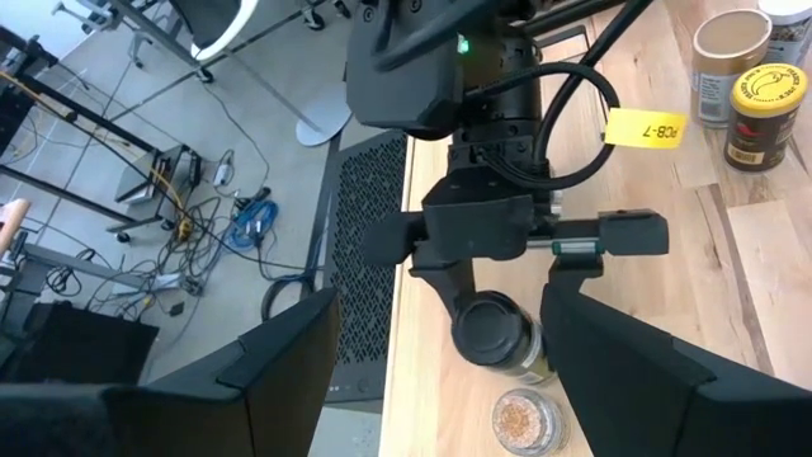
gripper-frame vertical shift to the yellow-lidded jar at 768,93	5 centimeters up
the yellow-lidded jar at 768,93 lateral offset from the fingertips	29 centimeters right
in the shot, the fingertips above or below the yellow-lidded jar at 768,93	below
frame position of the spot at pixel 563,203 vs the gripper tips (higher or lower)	higher
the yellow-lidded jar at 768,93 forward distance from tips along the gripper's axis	27 centimeters
